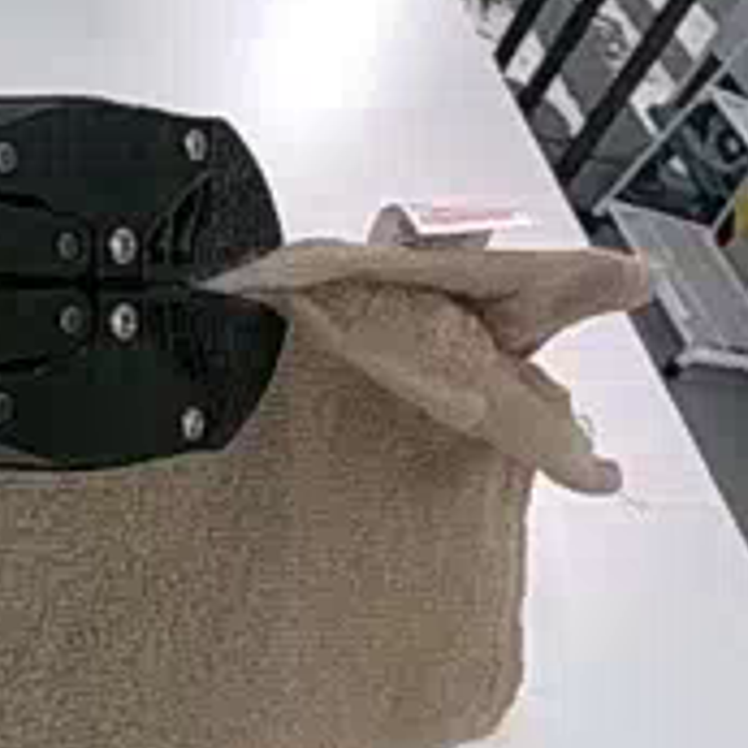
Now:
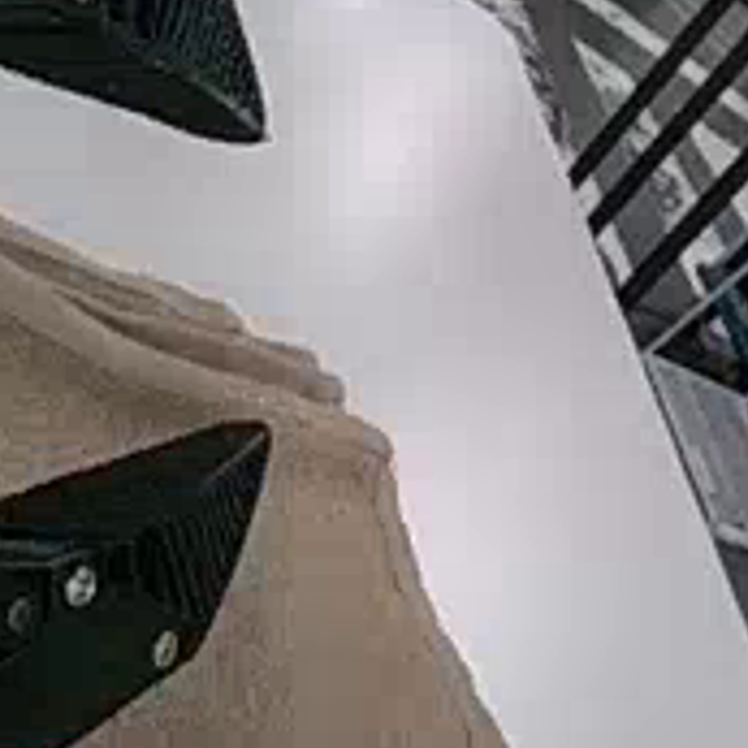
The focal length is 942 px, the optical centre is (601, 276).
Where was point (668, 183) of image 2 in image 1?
[609, 27]
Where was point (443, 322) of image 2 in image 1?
[379, 196]
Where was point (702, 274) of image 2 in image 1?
[654, 114]
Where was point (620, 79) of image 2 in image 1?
out of view
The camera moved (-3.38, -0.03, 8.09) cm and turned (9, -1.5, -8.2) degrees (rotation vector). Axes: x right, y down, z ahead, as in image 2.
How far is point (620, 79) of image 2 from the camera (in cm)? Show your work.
In image 1: out of view, so can't triangulate
Depth: about 474.1 cm
